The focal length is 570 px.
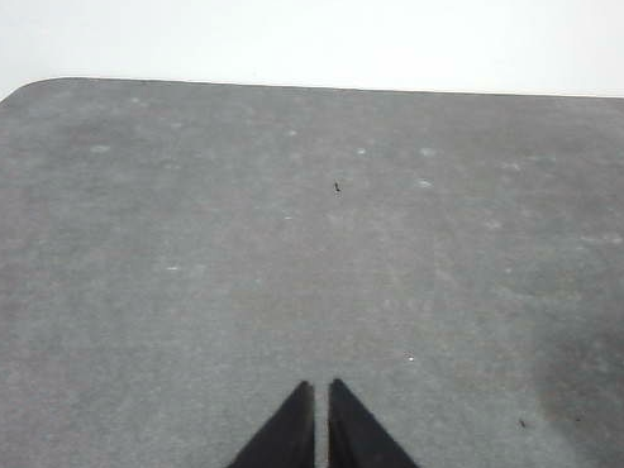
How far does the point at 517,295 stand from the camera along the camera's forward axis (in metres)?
0.360

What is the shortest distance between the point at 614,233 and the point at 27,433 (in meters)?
0.408

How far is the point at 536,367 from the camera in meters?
0.303

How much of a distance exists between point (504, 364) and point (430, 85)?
49.1 cm

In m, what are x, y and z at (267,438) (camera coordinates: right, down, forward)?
(-0.007, 0.034, 0.094)

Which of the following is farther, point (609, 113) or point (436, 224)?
point (609, 113)

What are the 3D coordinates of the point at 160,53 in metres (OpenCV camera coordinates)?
(-0.179, -0.212, 0.694)

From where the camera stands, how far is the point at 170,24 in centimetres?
67.7

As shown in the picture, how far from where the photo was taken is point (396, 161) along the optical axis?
1.756 ft

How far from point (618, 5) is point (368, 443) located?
2.433ft

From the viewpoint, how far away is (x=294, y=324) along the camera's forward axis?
326mm

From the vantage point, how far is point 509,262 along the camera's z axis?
0.392m

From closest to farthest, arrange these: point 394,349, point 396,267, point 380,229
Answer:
point 394,349 → point 396,267 → point 380,229

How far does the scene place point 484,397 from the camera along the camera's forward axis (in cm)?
28.2

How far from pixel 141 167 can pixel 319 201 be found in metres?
0.160

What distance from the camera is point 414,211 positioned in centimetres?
45.0

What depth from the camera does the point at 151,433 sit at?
25.7cm

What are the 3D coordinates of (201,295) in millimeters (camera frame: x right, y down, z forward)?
(-66, 37, 346)

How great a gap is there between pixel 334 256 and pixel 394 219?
7.2 cm

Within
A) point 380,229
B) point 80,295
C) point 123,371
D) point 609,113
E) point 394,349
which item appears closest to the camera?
point 123,371

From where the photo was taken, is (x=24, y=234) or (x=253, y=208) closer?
(x=24, y=234)

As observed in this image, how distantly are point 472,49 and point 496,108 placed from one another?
3.17 inches

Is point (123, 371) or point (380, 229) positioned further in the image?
point (380, 229)
